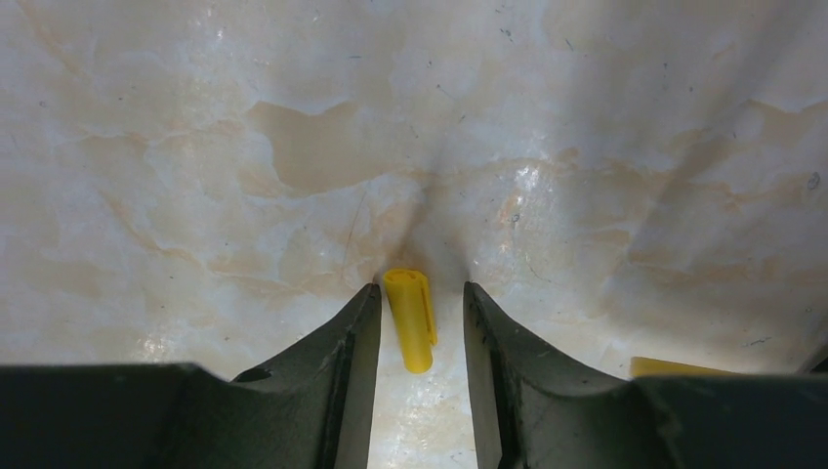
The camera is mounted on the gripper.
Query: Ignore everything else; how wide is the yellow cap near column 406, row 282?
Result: 0.6 inches
